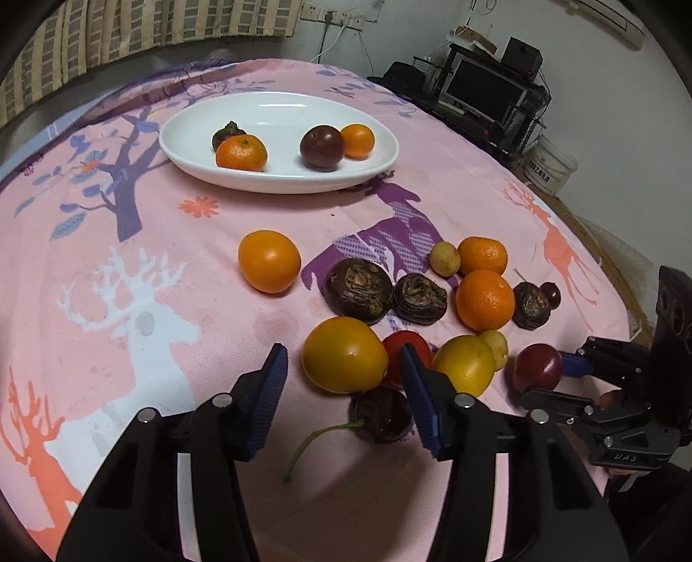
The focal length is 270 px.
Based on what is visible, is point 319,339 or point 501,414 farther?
point 319,339

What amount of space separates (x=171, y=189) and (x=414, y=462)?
26.2cm

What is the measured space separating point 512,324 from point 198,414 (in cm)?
22.1

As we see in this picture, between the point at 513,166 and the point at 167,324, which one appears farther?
the point at 513,166

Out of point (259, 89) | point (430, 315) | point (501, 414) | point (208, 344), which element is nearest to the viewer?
point (501, 414)

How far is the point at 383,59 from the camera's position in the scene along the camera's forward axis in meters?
1.015

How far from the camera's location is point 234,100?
274 millimetres

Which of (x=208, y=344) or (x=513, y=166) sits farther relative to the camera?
(x=513, y=166)

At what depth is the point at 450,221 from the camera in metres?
0.247

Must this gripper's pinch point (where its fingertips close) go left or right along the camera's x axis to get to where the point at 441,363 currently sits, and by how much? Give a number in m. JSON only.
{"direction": "right", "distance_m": 0.052}

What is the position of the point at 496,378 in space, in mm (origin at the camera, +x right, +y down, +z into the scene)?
(106, 65, 153)

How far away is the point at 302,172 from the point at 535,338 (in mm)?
257

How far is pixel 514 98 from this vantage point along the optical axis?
89.6 cm

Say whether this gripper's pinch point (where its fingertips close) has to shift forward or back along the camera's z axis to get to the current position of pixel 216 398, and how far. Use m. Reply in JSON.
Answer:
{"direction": "back", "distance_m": 0.055}

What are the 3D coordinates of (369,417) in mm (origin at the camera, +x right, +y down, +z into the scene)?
(12, 60, 108)

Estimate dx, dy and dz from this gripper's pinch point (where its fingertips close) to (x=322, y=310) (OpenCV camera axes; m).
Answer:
(-0.012, -0.019, 0.027)

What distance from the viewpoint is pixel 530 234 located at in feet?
0.920

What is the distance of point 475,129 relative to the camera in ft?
2.889

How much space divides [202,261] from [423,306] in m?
0.142

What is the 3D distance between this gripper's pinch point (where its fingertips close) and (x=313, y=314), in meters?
0.034

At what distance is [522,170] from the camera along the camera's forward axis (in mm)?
1072

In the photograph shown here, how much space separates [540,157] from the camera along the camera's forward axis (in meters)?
0.929

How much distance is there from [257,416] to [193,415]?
2.1 centimetres

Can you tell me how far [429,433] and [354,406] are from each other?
0.209 feet

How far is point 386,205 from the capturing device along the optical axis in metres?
0.234

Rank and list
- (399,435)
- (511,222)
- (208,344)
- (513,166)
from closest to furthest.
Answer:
(399,435), (208,344), (511,222), (513,166)

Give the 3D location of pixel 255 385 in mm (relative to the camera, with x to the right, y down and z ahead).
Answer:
(-30, 35, 86)
